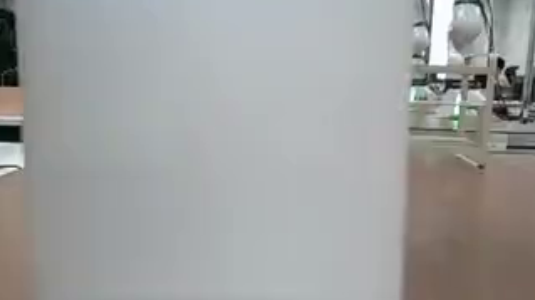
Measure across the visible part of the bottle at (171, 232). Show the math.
Real size: about 5.4 cm
Endpoints: (32, 232), (401, 232)
Apparent size = 401 - 32 = 369 px
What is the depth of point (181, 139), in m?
0.079
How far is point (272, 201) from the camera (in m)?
0.082
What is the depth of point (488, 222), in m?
0.642
